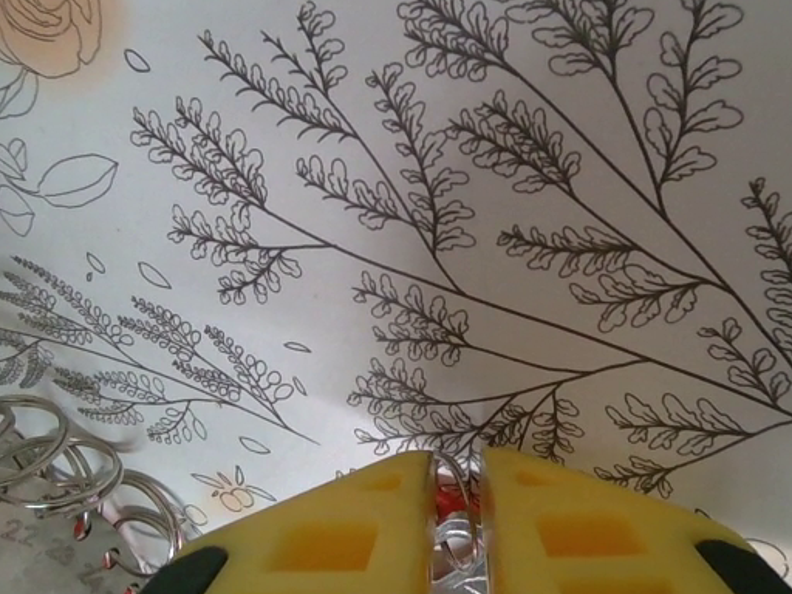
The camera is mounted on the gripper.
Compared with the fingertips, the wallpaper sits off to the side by 16 millimetres left.
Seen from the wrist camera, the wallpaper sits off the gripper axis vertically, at 45 millimetres up.
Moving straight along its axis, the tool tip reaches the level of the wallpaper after 13 millimetres.
